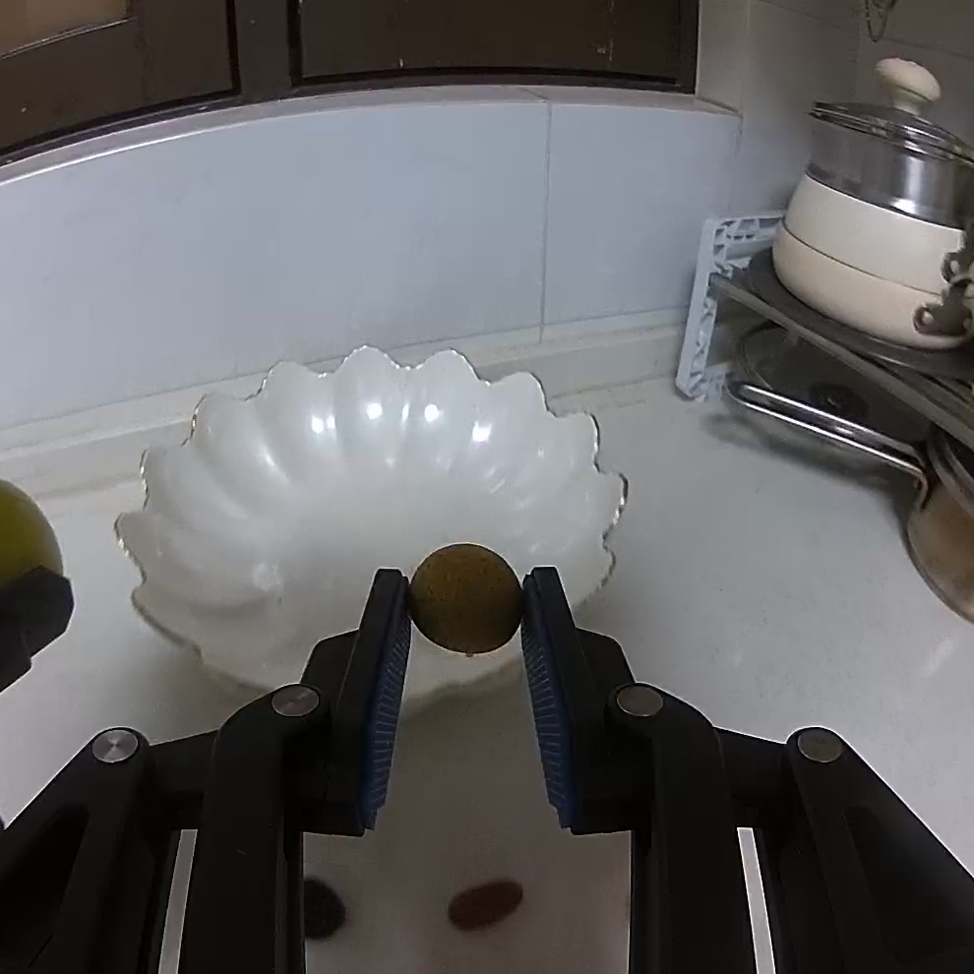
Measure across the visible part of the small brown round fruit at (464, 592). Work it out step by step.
Actual span: about 2.2 cm
Endpoints: (464, 543), (464, 655)
Span in pixels = 655 - 543 = 112 px
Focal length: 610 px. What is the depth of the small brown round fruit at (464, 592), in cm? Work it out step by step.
Depth = focal length * actual span / span in pixels = 610 * 2.2 / 112 = 12.0 cm
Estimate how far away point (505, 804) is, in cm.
24.1
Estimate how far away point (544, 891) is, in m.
0.20
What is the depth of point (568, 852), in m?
0.22
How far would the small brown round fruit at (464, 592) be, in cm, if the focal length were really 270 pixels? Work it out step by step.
Depth = focal length * actual span / span in pixels = 270 * 2.2 / 112 = 5.3 cm
